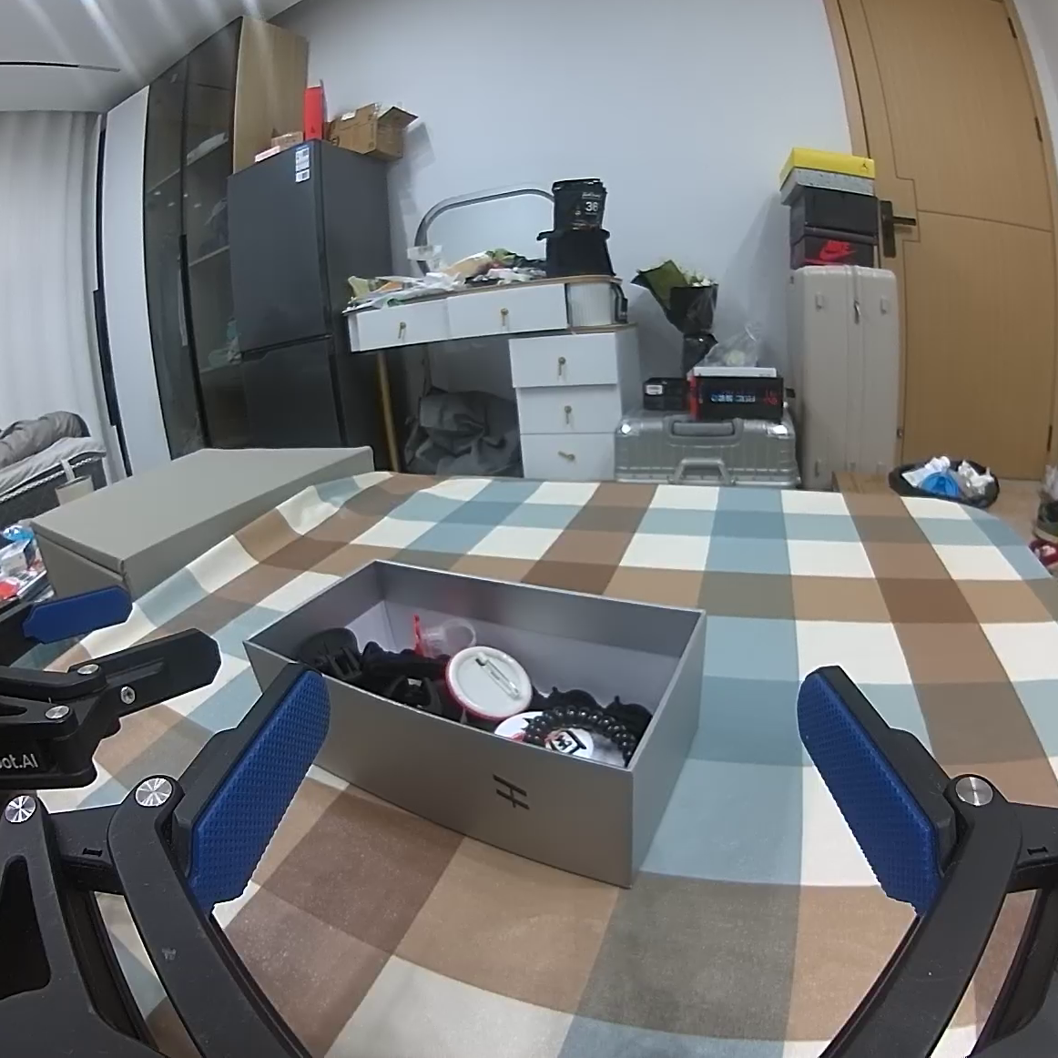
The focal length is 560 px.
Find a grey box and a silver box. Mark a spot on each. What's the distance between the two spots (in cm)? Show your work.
Grey box: at (583, 817), depth: about 15.8 cm
Silver box: at (658, 447), depth: about 142.5 cm
Difference across the image: about 33.7 cm
Depth difference = 142.5 - 15.8 = 126.7 cm
Distance = sqrt(difference across the image^2 + depth difference^2) = sqrt(33.7^2 + 126.7^2) = 131.1 cm
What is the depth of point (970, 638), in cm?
27.2
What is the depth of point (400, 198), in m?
2.087
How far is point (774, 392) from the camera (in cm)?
131.0
